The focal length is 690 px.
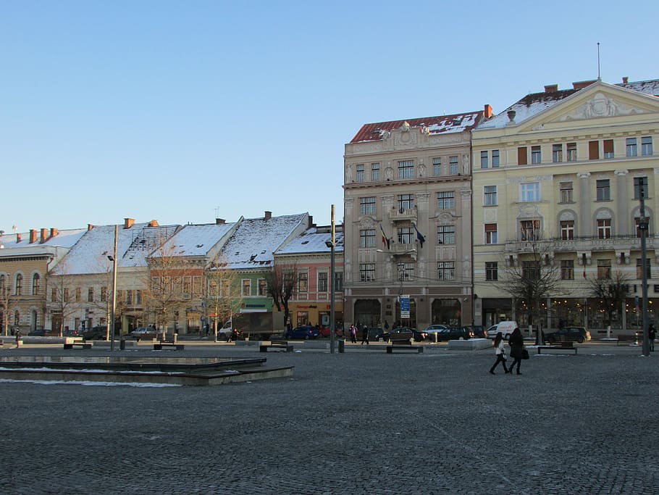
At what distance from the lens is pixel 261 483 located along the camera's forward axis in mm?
6949

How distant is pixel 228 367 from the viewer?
21.2 metres

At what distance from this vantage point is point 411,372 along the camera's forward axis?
22.4 m

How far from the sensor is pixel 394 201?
210 ft

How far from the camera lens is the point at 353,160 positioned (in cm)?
6600

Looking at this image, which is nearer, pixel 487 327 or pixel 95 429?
pixel 95 429

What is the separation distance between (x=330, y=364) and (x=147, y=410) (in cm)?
1470

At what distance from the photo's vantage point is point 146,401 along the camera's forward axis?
14.0 m

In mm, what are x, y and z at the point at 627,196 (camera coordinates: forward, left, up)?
(56094, -24315, 4195)

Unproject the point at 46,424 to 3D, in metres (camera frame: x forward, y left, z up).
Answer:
(10.81, 4.45, -2.78)

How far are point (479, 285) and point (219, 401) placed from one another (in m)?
48.4

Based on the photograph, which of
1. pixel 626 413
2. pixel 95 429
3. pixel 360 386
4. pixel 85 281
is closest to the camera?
pixel 95 429

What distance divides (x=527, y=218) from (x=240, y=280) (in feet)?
94.4

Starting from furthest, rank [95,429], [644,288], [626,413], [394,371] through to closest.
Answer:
[644,288]
[394,371]
[626,413]
[95,429]

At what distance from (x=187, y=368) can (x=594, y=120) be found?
47641 millimetres

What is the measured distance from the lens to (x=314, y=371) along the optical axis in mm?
23203

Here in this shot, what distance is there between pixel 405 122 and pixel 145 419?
58.1 meters

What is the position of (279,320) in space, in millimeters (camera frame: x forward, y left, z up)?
(60000, 4393, -6384)

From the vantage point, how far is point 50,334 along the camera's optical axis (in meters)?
70.8

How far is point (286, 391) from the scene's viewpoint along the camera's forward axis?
634 inches

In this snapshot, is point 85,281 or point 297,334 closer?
point 297,334

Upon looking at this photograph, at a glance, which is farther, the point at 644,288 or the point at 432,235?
the point at 432,235

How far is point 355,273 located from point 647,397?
50025mm
